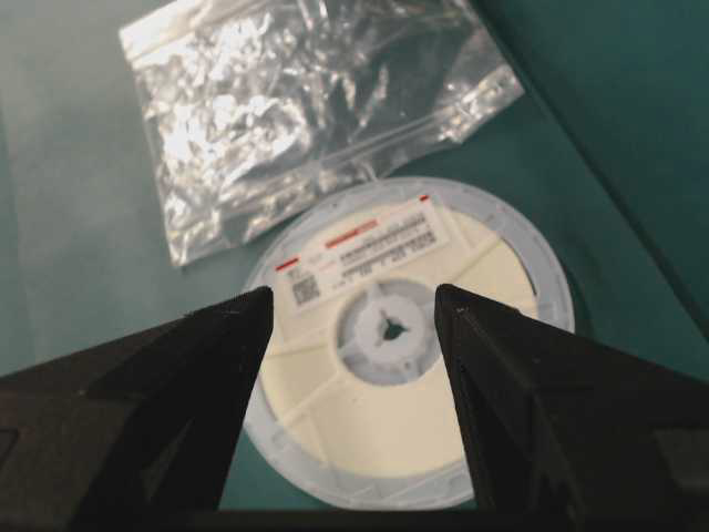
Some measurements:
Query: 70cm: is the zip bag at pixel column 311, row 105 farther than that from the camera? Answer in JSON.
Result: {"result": false}
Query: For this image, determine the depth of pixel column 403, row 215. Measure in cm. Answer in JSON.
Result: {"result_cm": 38.6}
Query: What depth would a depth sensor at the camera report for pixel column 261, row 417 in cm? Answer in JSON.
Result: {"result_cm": 36.1}
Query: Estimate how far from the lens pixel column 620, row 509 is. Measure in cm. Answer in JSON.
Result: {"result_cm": 7.6}
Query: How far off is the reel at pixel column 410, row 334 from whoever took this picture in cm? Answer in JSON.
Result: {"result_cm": 35.5}
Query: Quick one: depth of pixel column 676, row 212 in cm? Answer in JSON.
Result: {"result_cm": 34.7}
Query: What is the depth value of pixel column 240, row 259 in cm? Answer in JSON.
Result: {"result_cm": 41.0}
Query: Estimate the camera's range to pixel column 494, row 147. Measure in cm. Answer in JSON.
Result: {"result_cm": 38.8}
